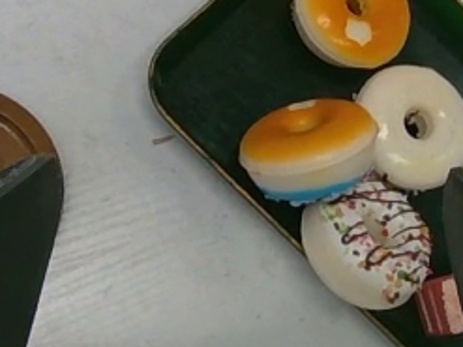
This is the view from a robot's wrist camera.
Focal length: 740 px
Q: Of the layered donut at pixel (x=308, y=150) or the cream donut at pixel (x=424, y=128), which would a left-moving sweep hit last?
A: The layered donut.
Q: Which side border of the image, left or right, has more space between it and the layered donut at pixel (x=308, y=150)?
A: Left.
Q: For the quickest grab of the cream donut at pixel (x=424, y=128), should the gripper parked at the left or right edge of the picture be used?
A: Right.
